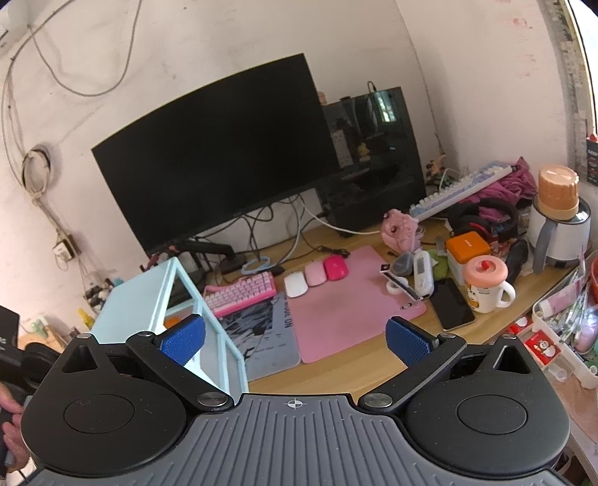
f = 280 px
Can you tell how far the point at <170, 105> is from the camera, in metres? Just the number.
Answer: 0.534
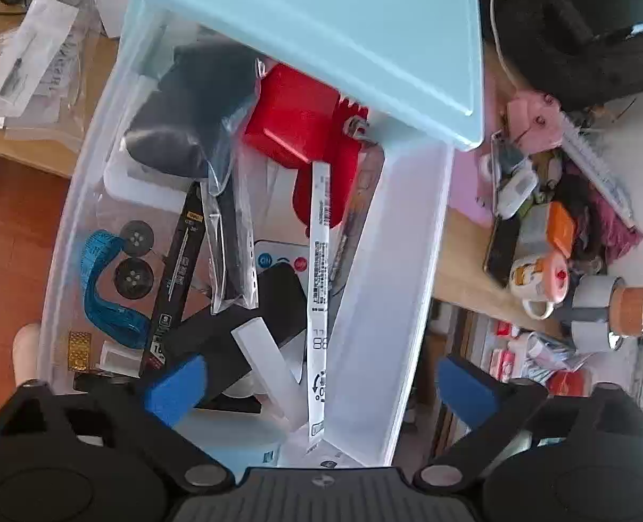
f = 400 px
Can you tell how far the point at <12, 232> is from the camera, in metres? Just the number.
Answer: 0.787
